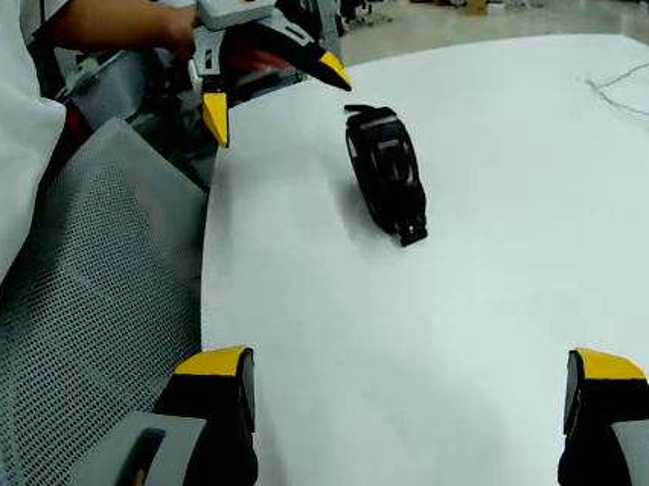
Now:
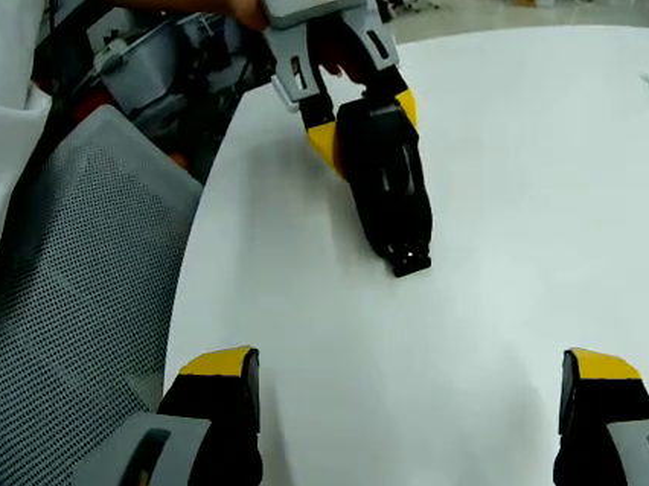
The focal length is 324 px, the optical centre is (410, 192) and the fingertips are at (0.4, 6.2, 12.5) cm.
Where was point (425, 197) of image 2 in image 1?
[420, 186]
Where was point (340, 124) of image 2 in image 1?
[349, 130]
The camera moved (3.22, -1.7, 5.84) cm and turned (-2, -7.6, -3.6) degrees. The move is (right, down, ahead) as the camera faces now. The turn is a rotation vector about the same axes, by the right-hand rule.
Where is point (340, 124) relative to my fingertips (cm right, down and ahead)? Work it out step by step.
Same point in image 1: (349, 130)
Lens distortion: small
With the camera's turn undone = (349, 130) rotated by (2, 7.6, 3.6) degrees = (397, 117)
Parallax in x = 397 - 340 = 57 px
Pixels from centre = 397 - 410 = -13 px
Depth = (focal length * move right - pixels from centre * move ahead) / parallax = (324 * 3.22 - (-13) * 5.84) / 57 = (1043.28 - (-75.92)) / 57 = 1119.2 / 57 = 19.6 cm
Right of the camera: about -4.4 cm
Down from the camera: about -4.3 cm
From the fingertips = (right, down, depth) - fingertips = (-4.4, -4.3, 19.6) - (0.4, 6.2, 12.5) = (-4.8, -10.5, 7.1) cm
Between the fingers? no
